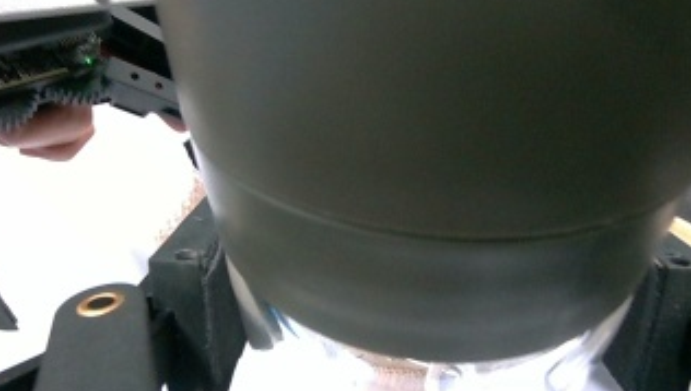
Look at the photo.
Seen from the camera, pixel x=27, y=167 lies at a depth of 46.3 centimetres.
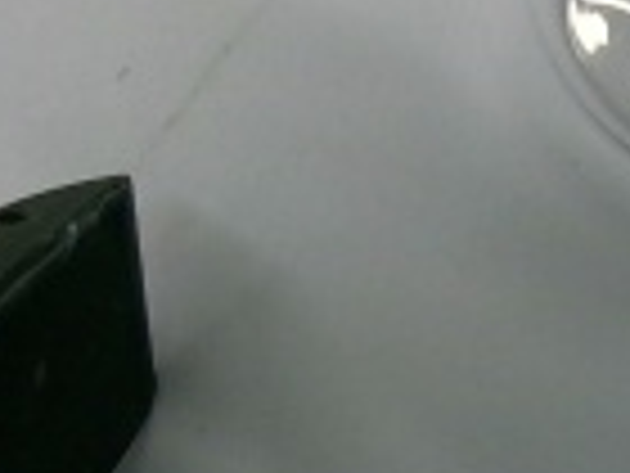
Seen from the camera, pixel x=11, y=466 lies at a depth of 7.1 centimetres.
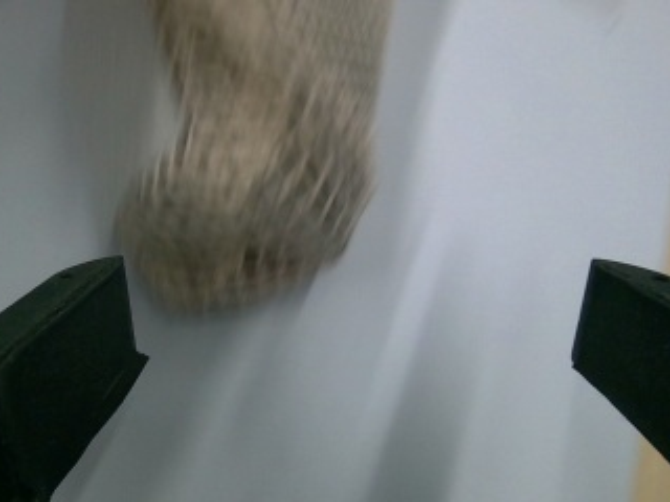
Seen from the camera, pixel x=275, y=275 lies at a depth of 13.7 centimetres.
